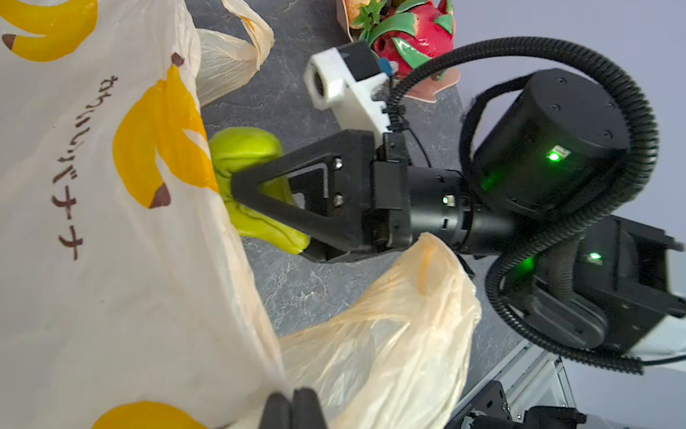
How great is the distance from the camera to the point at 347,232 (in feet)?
0.73

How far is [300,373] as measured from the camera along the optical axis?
0.12 metres

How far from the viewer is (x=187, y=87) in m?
0.14

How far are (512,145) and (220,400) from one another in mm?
198

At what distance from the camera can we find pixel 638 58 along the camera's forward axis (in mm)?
618

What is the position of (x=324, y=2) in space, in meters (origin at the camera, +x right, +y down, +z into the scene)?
(-0.029, -0.278, 0.528)

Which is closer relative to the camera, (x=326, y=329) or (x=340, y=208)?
(x=326, y=329)

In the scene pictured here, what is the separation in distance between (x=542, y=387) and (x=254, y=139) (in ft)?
2.26

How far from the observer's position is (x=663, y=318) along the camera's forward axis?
9.86 inches

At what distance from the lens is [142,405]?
0.345 ft

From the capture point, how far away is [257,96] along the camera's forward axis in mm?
419

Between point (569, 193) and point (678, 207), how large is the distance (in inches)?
20.57

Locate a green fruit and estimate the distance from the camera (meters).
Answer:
[246,149], 0.233 meters

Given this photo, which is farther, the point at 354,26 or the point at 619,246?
the point at 354,26

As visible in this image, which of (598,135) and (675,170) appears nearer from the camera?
(598,135)

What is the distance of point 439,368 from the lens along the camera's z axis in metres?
0.13

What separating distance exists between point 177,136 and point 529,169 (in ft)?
0.61

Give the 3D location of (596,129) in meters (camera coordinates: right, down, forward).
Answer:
(0.123, -0.040, 0.213)
